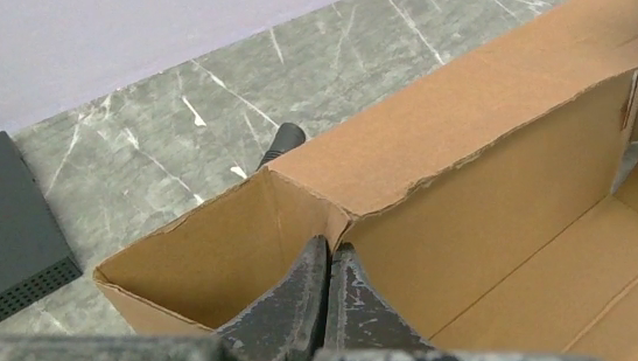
* **the spot at pixel (194, 74) distance from viewpoint:** 0.51 m.
* **deeper object, the spot at pixel (491, 286) vs the spot at pixel (268, 23):** The spot at pixel (268, 23).
* **the spot at pixel (142, 358) z-depth:** 0.03 m.
* **camera-to-spot at pixel (142, 263) distance:** 0.16 m.
* **point-to-point distance the spot at pixel (142, 358)–the spot at pixel (194, 74):** 0.50 m.
